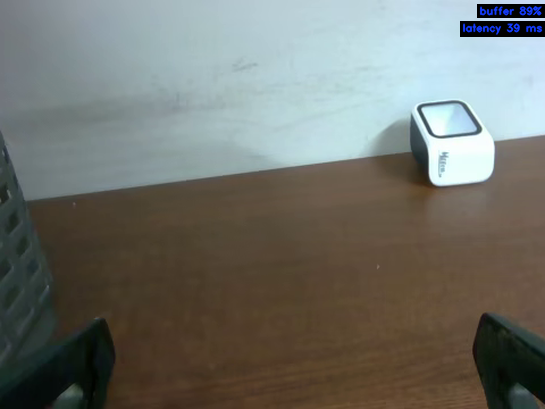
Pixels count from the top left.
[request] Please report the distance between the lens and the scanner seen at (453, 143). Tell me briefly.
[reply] Close to 19.1 inches.
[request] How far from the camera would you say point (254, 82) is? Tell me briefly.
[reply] Roughly 22.8 inches.
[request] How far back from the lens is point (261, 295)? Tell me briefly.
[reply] Roughly 14.9 inches from the viewpoint.
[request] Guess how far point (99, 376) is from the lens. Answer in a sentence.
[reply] It's 3.7 inches away.
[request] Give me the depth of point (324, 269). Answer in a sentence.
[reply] I'd estimate 15.6 inches.
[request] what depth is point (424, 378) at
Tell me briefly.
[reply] Roughly 10.6 inches.
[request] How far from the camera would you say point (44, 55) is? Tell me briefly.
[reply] Looks like 22.2 inches.
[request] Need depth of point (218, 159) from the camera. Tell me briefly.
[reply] 25.3 inches from the camera.
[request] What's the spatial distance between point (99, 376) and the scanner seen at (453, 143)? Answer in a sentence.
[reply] That's roughly 19.8 inches.
